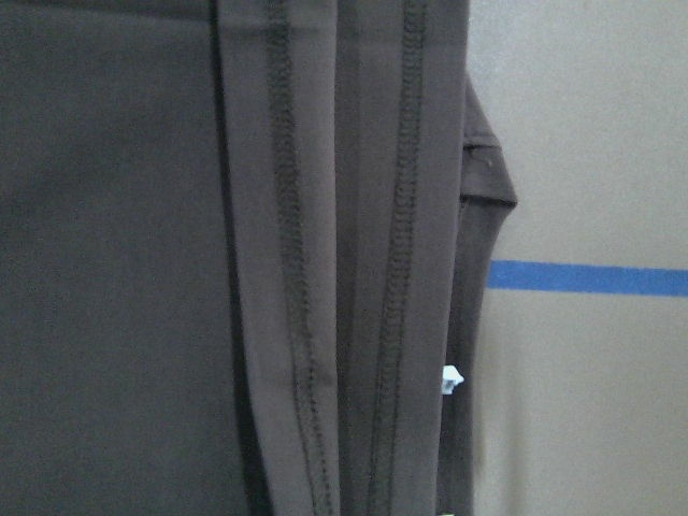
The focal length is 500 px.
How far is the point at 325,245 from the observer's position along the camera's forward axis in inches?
6.17

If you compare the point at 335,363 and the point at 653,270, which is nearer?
the point at 335,363

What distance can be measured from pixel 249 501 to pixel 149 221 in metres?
0.09

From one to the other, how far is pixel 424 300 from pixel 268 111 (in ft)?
0.25

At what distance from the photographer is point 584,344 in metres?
0.17

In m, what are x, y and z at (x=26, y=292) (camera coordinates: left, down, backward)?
(0.096, 0.011, -0.149)

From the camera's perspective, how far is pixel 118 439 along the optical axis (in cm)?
15.0

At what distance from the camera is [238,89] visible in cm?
15.5

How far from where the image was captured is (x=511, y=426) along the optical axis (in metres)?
0.17

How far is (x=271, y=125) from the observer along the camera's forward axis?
0.510ft

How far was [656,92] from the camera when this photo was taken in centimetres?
18.2

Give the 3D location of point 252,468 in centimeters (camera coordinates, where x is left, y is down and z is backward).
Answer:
(2.9, 6.6, -15.5)

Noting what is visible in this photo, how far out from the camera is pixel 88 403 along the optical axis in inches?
5.89

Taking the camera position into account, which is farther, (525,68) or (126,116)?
(525,68)

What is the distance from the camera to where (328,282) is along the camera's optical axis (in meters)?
0.16

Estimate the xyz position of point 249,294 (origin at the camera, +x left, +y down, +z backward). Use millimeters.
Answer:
(30, 12, -154)

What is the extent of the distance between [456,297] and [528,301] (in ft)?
0.09

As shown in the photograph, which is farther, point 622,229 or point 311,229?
point 622,229

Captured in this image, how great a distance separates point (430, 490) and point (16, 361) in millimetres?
133

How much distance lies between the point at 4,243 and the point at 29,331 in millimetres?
27
